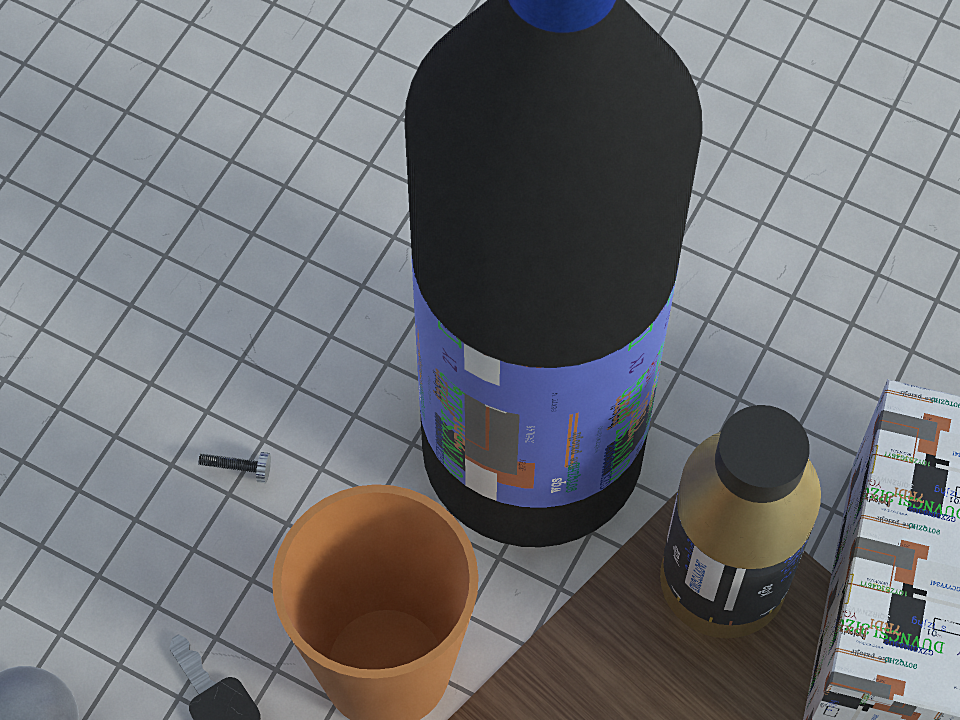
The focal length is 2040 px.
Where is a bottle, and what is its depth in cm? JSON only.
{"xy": [740, 523], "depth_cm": 68.8}
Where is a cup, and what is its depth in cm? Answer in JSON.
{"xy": [377, 598], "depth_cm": 76.5}
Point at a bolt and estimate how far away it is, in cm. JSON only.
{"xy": [240, 464], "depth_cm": 79.6}
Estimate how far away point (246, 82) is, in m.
0.887
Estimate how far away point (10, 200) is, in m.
0.859
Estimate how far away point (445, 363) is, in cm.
68.1
